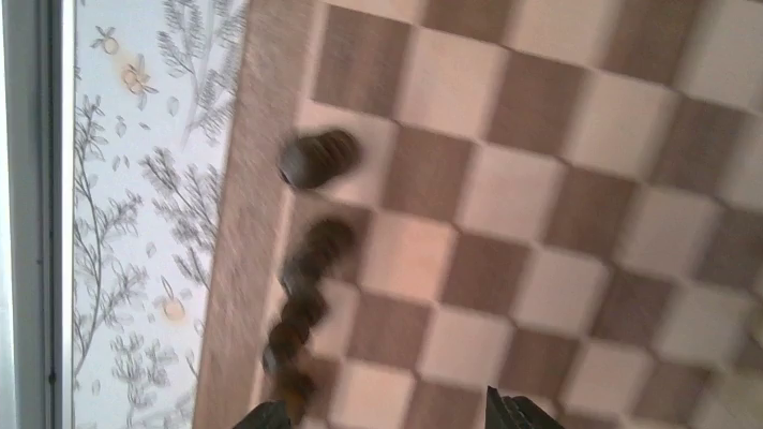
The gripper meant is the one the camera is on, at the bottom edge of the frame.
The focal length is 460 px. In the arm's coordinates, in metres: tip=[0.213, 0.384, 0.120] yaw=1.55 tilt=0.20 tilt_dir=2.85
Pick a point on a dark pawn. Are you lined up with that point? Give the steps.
Dark pawn: at (318, 158)
Where the gripper would land: (389, 297)
Error right in the picture: about -0.016 m
Error up in the picture: about 0.054 m
Picture right, in the arm's axes = (cos(yaw), sin(yaw)) = (cos(1.55), sin(1.55)) = (0.021, 1.000)
Picture up, in the arm's axes = (-sin(yaw), cos(yaw)) = (-1.000, 0.021)
Move = error right * picture right + error up * picture up = -0.016 * (0.021, 1.000) + 0.054 * (-1.000, 0.021) = (-0.054, -0.015) m
Target = tip + move = (0.213, 0.384) + (-0.054, -0.015) = (0.159, 0.369) m
Distance to move = sqrt((-0.054)^2 + (-0.015)^2) = 0.056 m
Lined up (within 0.02 m)? 0.056 >= 0.02, so no
